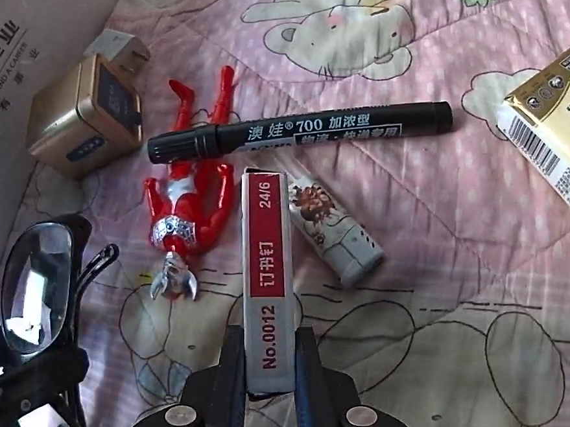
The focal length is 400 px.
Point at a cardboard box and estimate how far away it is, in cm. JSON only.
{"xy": [83, 120], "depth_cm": 18.2}
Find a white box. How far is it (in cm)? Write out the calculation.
Position in the image: (264, 190)
Edge pixels: (262, 172), (272, 392)
Size in the image = √((272 − 262)² + (392 − 172)²) = 220 px
Actual size ≈ 6.7 cm
Distance = focal length × actual size ÷ size in the image = 400 × 6.7 ÷ 220 = 12.2 cm
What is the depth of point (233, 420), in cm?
8.2
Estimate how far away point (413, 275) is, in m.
0.143
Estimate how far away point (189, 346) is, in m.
0.163
